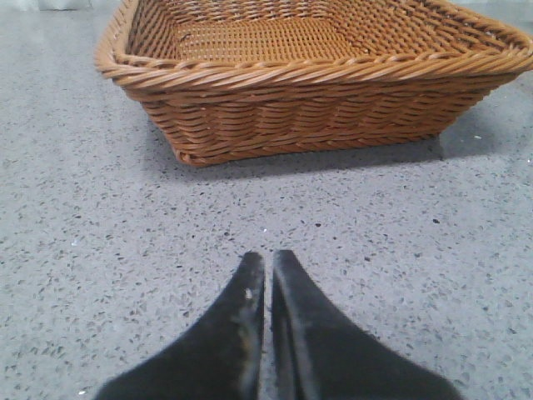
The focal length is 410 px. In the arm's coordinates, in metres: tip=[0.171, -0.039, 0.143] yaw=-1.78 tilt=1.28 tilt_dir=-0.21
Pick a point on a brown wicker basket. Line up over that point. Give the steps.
Brown wicker basket: at (239, 78)
Where the gripper would land: (259, 374)
Offset right in the image ≈ -0.013 m
Offset up in the image ≈ 0.101 m
Image right, in the arm's axes = (cos(yaw), sin(yaw)) = (cos(-1.78), sin(-1.78)) = (-0.208, -0.978)
Image up, in the arm's axes = (-sin(yaw), cos(yaw)) = (0.978, -0.208)
Move = offset right × image right + offset up × image up = -0.013 × (-0.208, -0.978) + 0.101 × (0.978, -0.208) = (0.101, -0.008) m
New position = tip + move = (0.171, -0.039) + (0.101, -0.008) = (0.272, -0.047) m
Length of the move = √(0.101² + (-0.008)²) = 0.101 m
Lined up already (within 0.02 m)? 0.101 ≥ 0.02, so no
